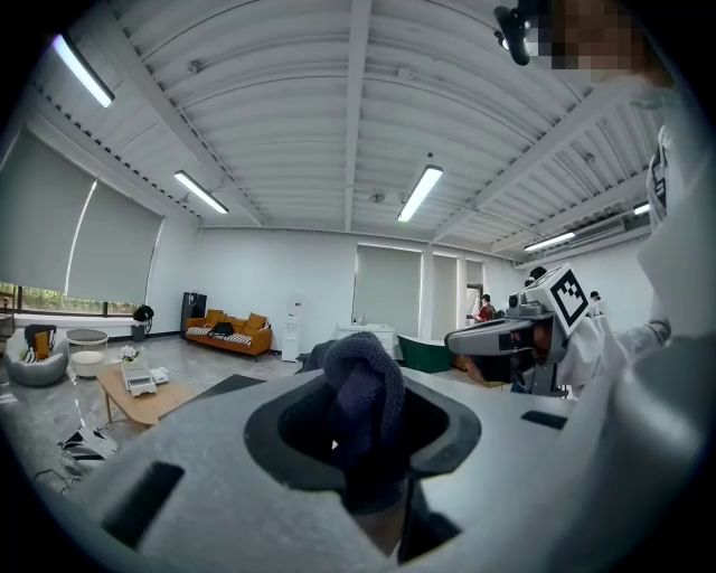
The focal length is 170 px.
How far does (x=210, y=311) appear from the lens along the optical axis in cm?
293.3

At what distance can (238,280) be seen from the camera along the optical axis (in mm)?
3198

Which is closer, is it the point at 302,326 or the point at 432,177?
the point at 432,177

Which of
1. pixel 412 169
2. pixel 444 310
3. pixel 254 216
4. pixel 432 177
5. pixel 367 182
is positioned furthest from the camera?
pixel 444 310

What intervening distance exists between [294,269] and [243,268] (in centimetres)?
116.5

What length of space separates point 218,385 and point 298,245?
3252mm

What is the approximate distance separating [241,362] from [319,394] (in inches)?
127.29

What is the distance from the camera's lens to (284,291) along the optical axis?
3299 millimetres

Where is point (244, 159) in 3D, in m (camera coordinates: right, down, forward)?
(-1.427, -1.629, 1.635)

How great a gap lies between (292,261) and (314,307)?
1.074 m

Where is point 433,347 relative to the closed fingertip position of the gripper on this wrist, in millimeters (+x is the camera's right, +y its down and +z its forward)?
(1394, 1057, 2668)

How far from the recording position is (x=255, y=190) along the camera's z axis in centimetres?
232.8

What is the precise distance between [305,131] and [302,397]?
2128 millimetres

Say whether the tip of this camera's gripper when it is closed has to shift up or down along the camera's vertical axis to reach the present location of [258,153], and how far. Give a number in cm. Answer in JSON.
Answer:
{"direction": "up", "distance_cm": 167.0}

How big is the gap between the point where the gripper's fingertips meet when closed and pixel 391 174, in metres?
2.412

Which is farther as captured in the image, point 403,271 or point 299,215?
point 403,271

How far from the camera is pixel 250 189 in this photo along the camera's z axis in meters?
2.288

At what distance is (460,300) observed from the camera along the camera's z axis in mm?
3639

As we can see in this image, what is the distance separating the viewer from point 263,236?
3393 mm

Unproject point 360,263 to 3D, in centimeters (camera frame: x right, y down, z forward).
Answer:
(11.4, -48.1, 360.3)

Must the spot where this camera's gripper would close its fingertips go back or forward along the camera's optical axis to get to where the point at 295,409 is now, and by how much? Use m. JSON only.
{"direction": "back", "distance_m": 0.046}

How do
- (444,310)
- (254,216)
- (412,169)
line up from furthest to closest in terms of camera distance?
(444,310) > (254,216) > (412,169)

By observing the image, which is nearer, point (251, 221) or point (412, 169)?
point (412, 169)

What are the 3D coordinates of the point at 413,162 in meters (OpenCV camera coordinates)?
(0.690, -1.469, 1.694)

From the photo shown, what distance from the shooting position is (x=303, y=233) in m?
3.503

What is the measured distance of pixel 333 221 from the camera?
3369mm

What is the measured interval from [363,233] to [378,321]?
1882 mm
